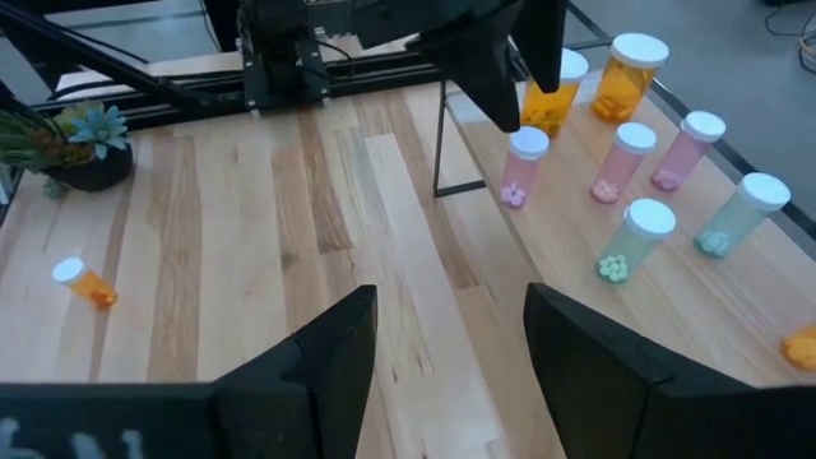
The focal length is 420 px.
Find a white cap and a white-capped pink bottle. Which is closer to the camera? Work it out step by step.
White cap: at (639, 50), depth ≈ 34.4 cm
White-capped pink bottle: at (701, 133), depth ≈ 29.0 cm
Comparison: 29.0 < 34.4
Closer to the camera: white-capped pink bottle
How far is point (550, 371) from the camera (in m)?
0.089
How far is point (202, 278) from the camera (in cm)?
45.2
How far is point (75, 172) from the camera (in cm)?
48.4
